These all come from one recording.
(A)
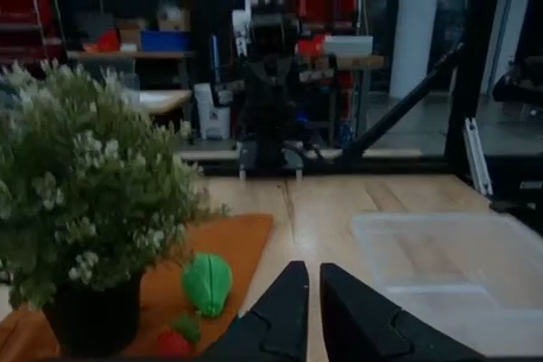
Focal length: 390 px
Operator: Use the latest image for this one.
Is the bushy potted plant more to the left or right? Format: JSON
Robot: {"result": "left"}
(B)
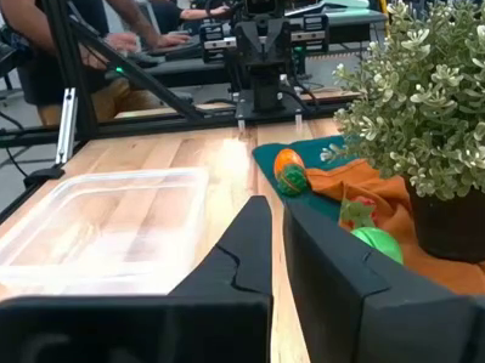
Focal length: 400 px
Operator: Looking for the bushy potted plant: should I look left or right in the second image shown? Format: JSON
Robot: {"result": "right"}
